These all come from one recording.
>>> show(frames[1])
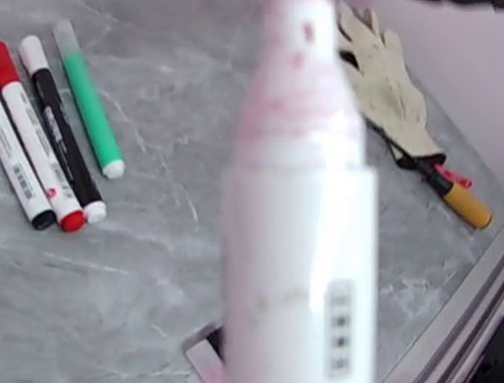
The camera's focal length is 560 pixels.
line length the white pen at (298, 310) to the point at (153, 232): 31.2 cm
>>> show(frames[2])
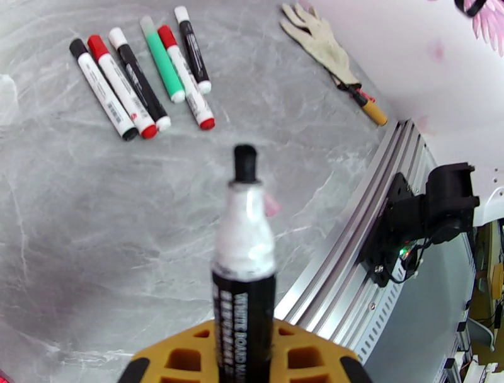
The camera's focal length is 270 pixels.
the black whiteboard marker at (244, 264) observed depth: 5.1 cm
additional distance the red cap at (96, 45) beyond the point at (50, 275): 4.4 cm
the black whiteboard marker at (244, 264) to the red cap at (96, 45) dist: 27.6 cm
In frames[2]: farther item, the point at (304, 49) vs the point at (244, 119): the point at (304, 49)
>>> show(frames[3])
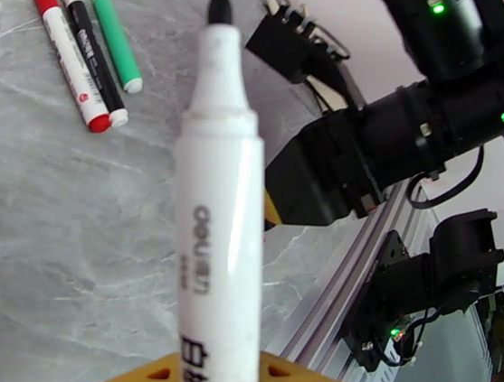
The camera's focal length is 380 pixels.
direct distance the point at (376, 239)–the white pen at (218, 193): 43.2 cm
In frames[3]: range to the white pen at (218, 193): 5.4 cm
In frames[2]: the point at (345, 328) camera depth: 27.1 cm
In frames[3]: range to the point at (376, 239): 45.1 cm
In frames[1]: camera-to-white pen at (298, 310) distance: 4.5 cm
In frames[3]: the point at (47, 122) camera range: 21.6 cm
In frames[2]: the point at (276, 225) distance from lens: 26.4 cm
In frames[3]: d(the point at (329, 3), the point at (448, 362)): 63.2 cm
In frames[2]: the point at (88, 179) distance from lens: 19.2 cm
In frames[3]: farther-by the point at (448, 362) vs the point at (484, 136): 30.3 cm
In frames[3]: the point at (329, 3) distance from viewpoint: 58.9 cm
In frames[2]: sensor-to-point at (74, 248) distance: 17.4 cm
